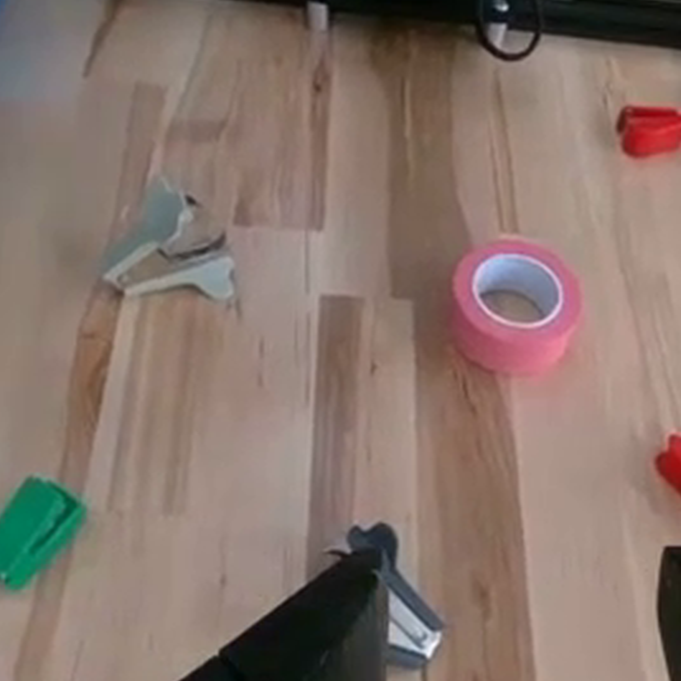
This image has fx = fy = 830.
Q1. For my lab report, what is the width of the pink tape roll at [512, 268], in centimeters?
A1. Just about 5.8cm.

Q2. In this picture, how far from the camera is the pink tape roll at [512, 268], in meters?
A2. It's 0.393m away.

